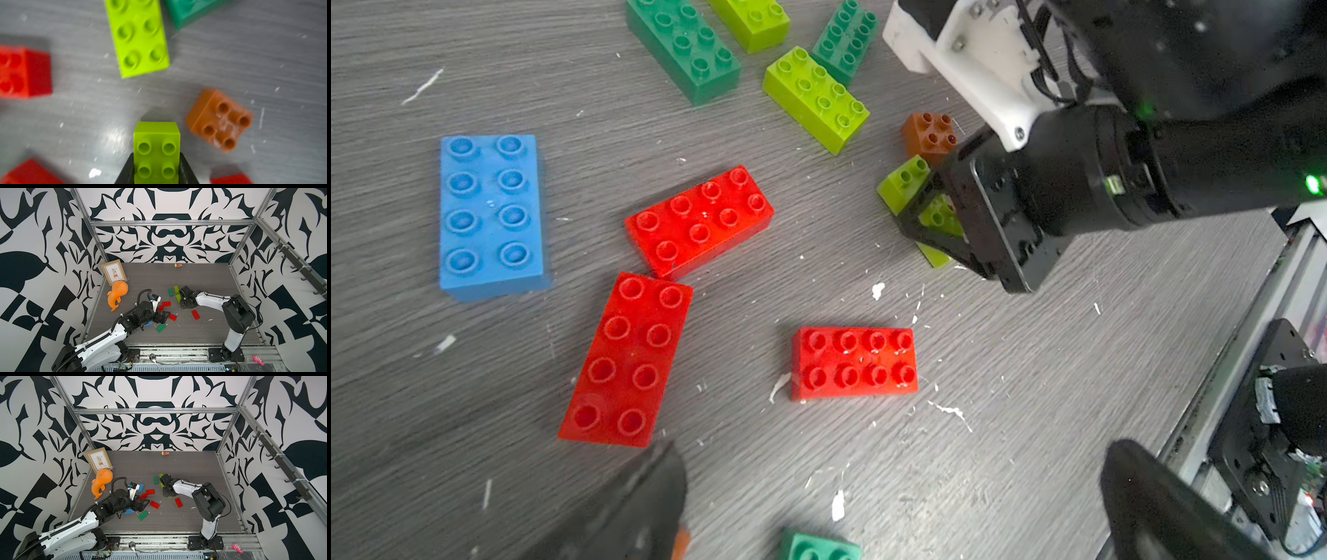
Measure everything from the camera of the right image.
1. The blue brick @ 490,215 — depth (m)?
0.181
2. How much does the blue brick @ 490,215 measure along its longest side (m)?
0.066
